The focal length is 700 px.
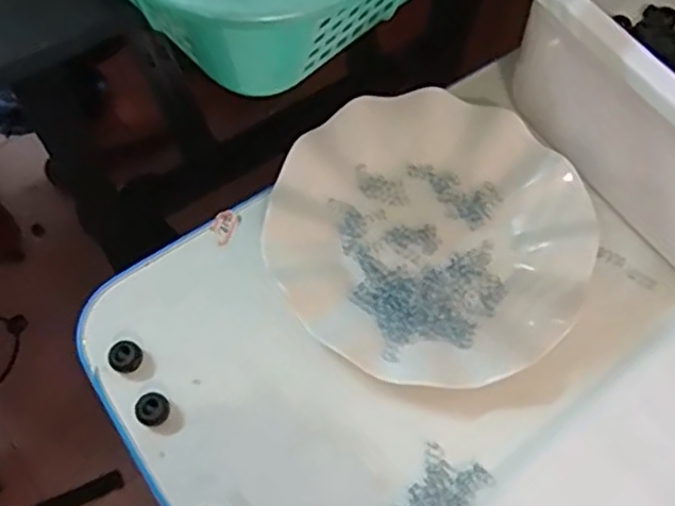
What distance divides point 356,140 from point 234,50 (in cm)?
16.0

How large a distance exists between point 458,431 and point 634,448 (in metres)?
0.094

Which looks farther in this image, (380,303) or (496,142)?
(496,142)

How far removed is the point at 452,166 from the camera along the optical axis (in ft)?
1.465

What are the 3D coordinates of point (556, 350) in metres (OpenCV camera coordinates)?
(0.125, 0.056, 0.409)

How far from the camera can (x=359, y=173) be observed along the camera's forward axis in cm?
43.9

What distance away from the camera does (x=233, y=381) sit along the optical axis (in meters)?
0.388

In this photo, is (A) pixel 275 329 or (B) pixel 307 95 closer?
(A) pixel 275 329

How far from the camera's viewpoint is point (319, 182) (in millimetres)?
428

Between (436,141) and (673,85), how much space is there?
145 mm

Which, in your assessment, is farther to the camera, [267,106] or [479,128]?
[267,106]

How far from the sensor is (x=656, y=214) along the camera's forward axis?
412 mm

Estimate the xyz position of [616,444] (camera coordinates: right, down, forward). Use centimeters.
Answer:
(15.1, 10.4, 38.7)

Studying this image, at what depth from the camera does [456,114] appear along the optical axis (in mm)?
448

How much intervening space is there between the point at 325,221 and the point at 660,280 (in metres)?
0.203

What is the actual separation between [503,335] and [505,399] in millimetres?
36

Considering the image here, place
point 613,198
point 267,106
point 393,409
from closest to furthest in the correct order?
1. point 393,409
2. point 613,198
3. point 267,106

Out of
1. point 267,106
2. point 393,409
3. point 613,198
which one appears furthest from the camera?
point 267,106

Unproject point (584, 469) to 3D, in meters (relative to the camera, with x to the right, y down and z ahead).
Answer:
(0.131, 0.116, 0.380)

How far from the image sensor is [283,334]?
39.8 centimetres

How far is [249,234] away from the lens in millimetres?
428

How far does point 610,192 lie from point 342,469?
230 millimetres

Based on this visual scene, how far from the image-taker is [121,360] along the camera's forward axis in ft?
1.239
